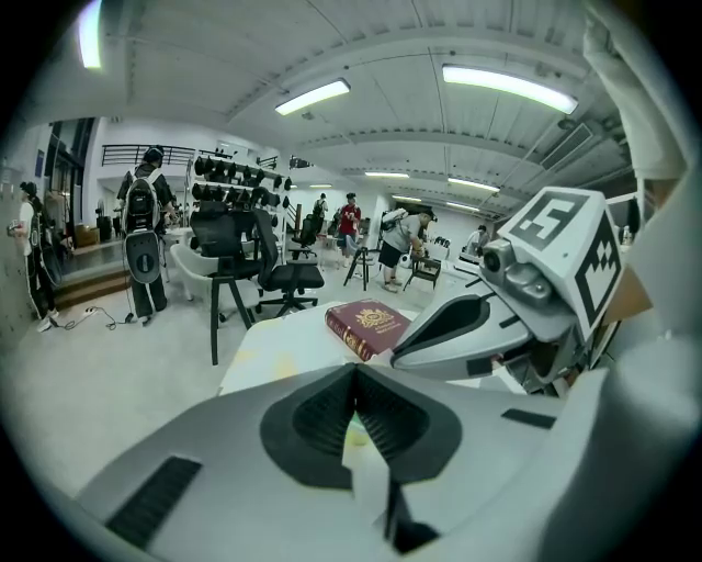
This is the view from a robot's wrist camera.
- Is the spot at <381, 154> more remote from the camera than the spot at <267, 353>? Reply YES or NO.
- YES
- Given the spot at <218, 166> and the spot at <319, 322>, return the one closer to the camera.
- The spot at <319, 322>
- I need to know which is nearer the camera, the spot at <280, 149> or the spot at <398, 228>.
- The spot at <398, 228>
